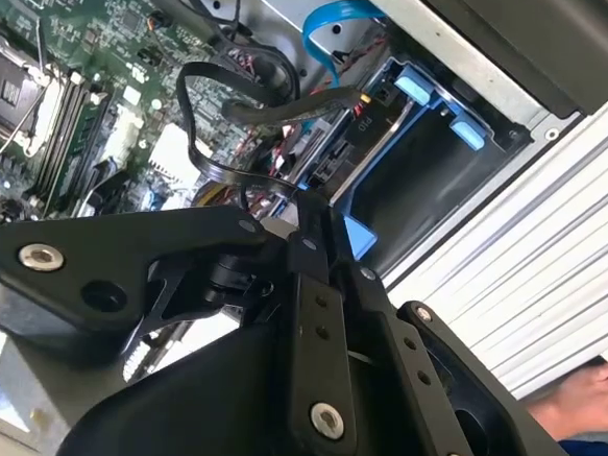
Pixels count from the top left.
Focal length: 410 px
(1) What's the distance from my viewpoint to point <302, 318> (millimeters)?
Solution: 85 millimeters
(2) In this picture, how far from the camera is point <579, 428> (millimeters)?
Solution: 597 millimeters
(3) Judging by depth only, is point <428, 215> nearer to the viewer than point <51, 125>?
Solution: yes
